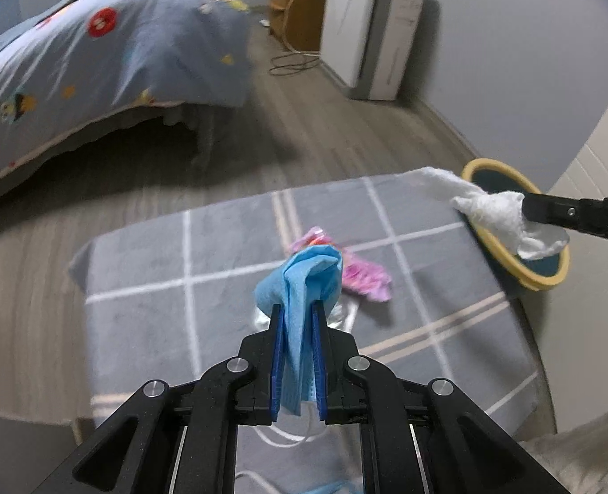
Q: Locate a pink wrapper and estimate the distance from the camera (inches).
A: column 366, row 278, 11.0 in
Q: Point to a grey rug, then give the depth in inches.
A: column 157, row 306, 10.1 in
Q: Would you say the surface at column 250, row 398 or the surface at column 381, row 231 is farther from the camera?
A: the surface at column 381, row 231
